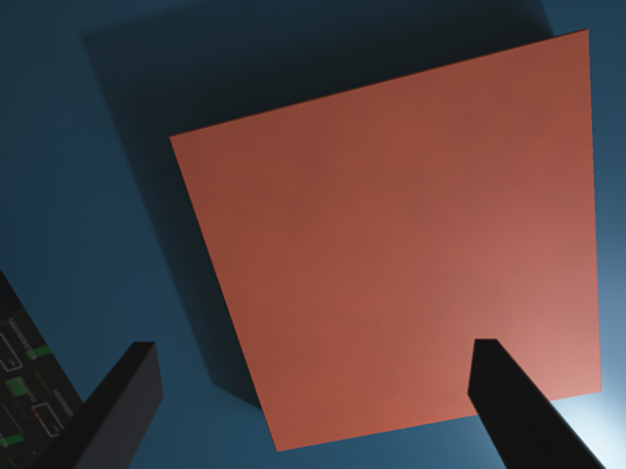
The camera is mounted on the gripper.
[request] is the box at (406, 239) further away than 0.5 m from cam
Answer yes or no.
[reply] No.
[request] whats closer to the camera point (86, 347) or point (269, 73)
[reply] Point (269, 73).
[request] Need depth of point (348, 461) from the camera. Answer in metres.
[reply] Approximately 0.296 m.
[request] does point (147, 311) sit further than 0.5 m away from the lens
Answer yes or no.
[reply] No.
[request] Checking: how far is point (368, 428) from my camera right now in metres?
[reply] Approximately 0.253 m.
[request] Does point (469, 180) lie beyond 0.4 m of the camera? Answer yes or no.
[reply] No.
